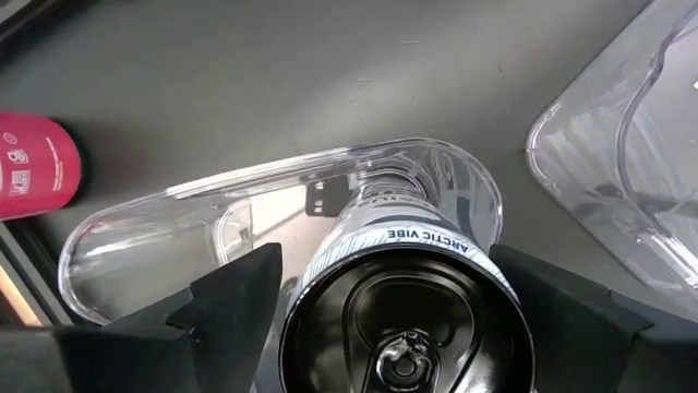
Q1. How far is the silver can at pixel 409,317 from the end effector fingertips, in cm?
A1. 3.7 cm.

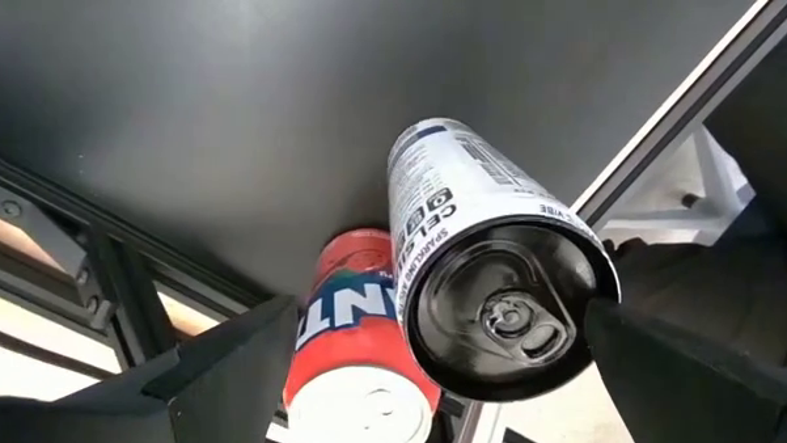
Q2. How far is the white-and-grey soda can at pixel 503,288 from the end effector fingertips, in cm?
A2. 1.7 cm.

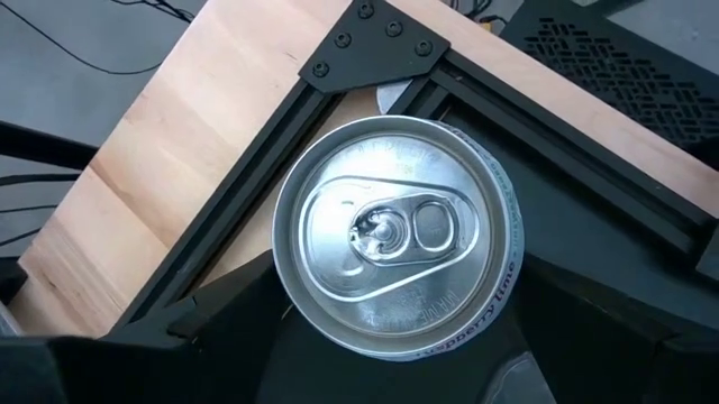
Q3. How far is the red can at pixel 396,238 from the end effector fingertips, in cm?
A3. 2.0 cm.

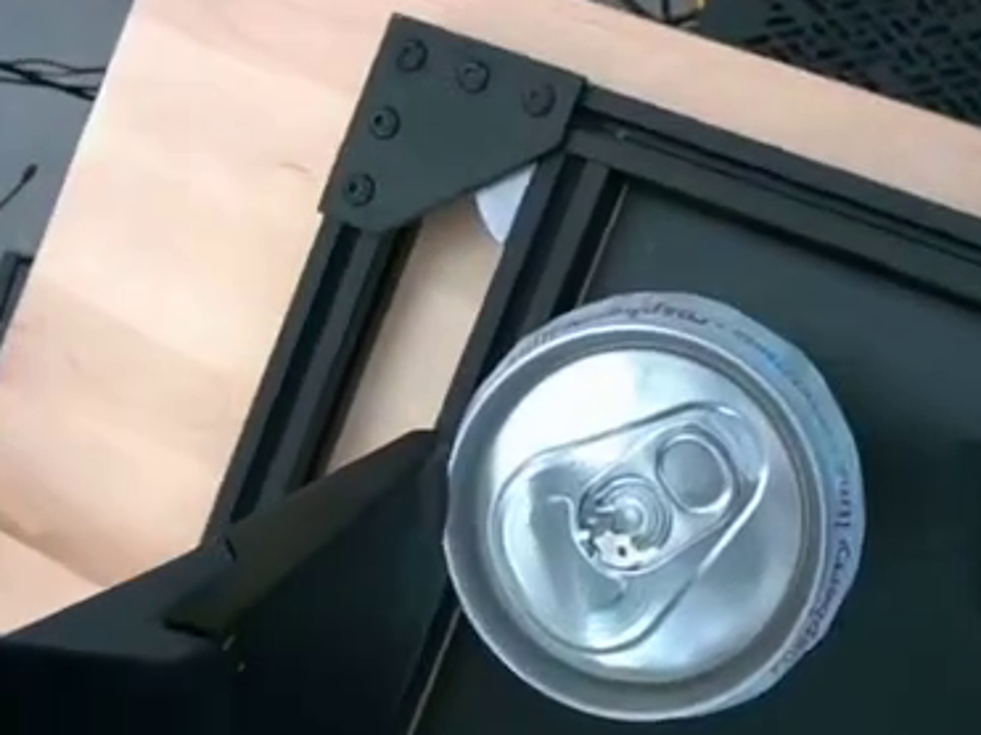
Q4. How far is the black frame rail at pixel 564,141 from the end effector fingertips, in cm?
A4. 14.3 cm.

